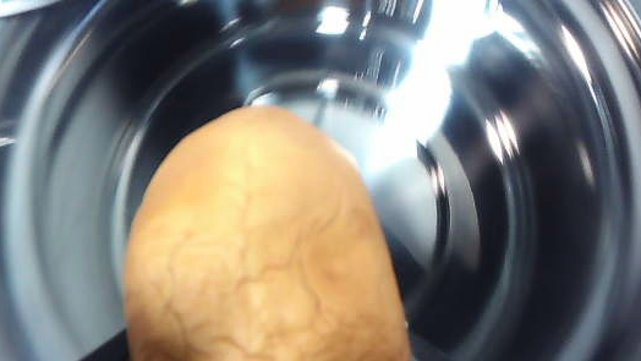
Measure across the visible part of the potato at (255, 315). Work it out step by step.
Actual span ≈ 4.8 cm
Endpoints: (128, 322), (403, 307)
Apparent span = √((403 − 128)² + (322 − 307)²) = 275 px
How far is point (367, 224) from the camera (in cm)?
9.9
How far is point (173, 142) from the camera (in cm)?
28.0
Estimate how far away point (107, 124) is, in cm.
26.4
